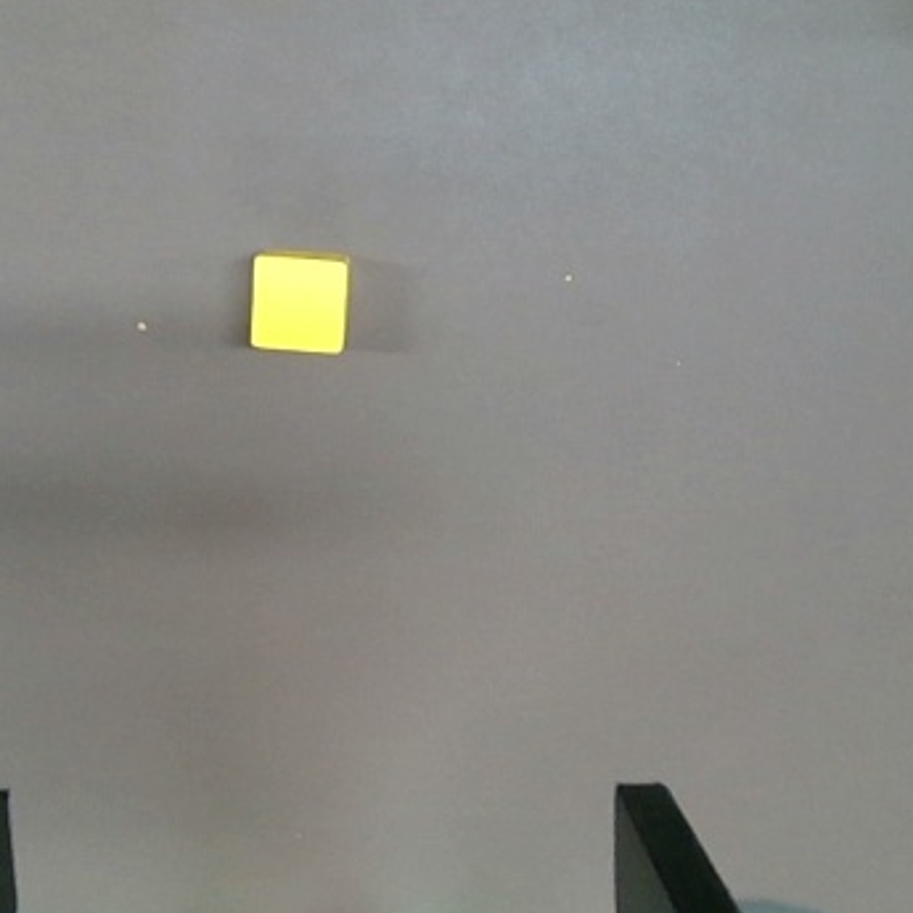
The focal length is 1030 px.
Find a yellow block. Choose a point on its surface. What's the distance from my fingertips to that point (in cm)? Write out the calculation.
Where the fingertips would meet: pixel (314, 805), depth ≈ 16.4 cm
Yellow block: pixel (297, 284), depth ≈ 54.0 cm
Forward = object depth − fingertip depth = 54.0 − 16.4 = 37.6 cm
Right of the fingertips ≈ -3.4 cm
Down from the fingertips ≈ -13.8 cm
Total distance = √(forward² + right² + down²) = √(37.6² + (-3.4)² + (-13.8)²) = 40.2 cm
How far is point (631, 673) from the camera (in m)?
0.642
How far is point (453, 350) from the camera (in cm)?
59.5
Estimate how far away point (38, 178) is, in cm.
57.5
